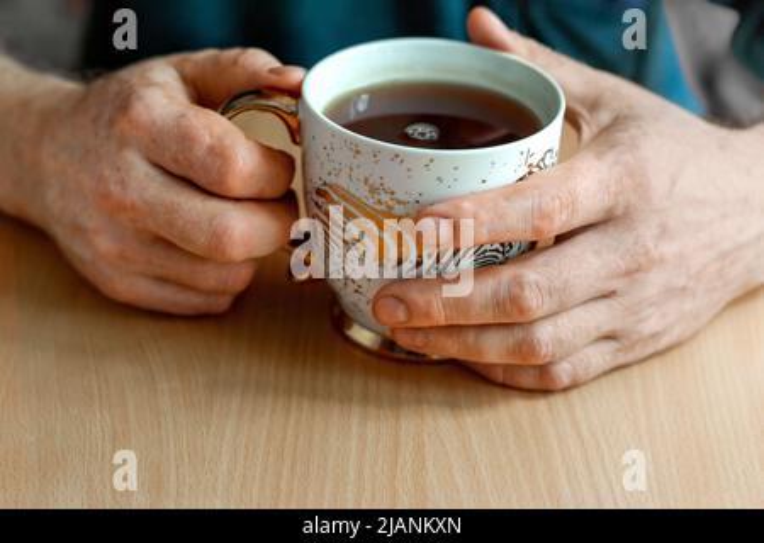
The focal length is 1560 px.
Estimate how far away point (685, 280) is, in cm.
55.9
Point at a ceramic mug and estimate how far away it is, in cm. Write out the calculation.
Location: (394, 163)
Edges: (296, 180), (561, 95)
Apparent size = √((561 - 296)² + (180 - 95)²) = 278 px
Physical size ≈ 9.3 cm
Distance = focal length · physical size / apparent size = 1560 · 9.3 / 278 = 52.2 cm
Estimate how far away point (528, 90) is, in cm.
54.1
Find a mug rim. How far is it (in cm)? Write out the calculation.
Location: (433, 41)
Edges: (304, 89), (566, 106)
Apparent size = √((566 - 304)² + (106 - 89)²) = 263 px
Physical size ≈ 8.8 cm
Distance = focal length · physical size / apparent size = 1560 · 8.8 / 263 = 52.2 cm
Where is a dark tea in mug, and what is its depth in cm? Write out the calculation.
Location: (433, 116)
Edges: (326, 109), (540, 123)
Apparent size = √((540 - 326)² + (123 - 109)²) = 214 px
Physical size ≈ 7.4 cm
Distance = focal length · physical size / apparent size = 1560 · 7.4 / 214 = 53.9 cm
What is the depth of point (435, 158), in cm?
48.6
